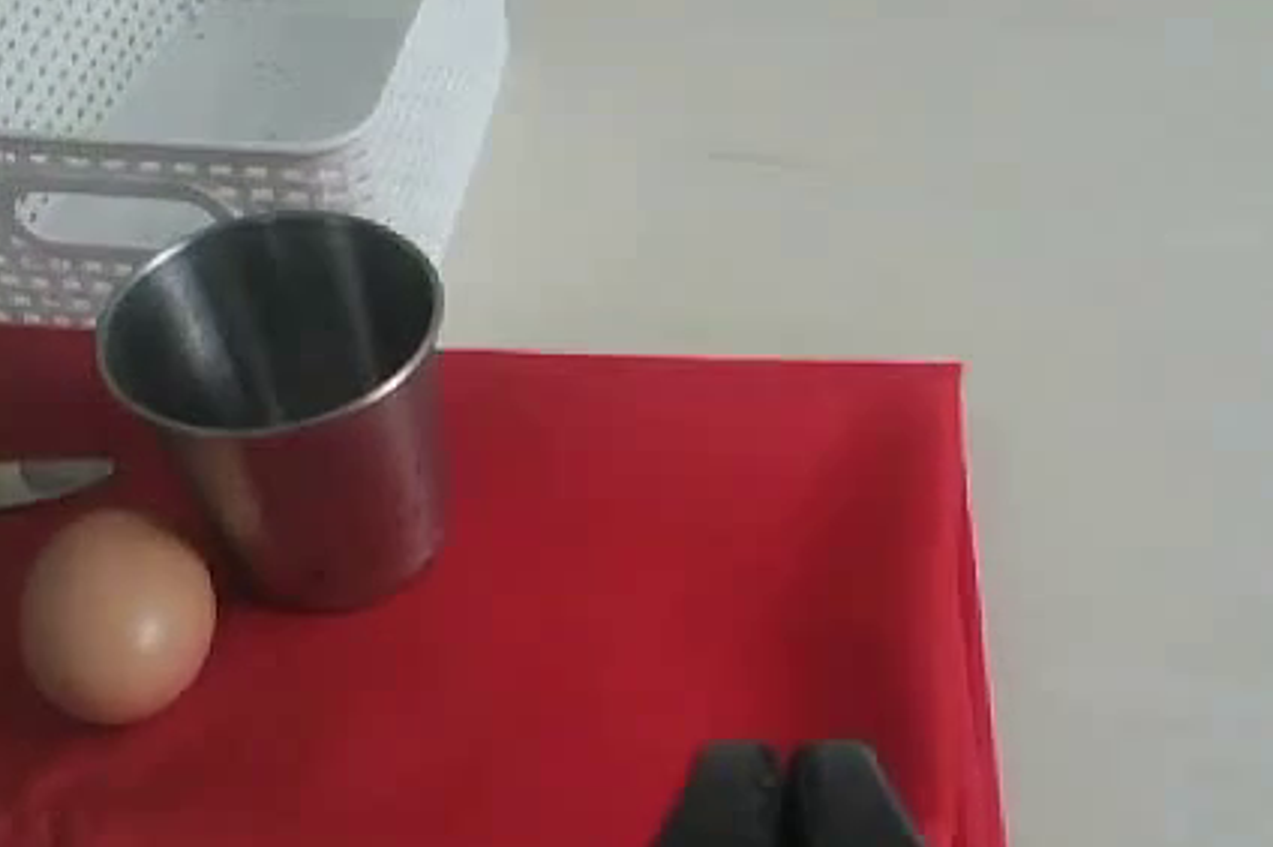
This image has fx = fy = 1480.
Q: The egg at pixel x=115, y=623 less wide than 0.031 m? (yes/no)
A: no
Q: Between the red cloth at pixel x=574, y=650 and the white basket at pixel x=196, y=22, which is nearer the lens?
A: red cloth
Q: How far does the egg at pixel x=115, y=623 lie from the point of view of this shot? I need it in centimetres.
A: 34
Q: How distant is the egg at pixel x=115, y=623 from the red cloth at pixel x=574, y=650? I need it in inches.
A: 4
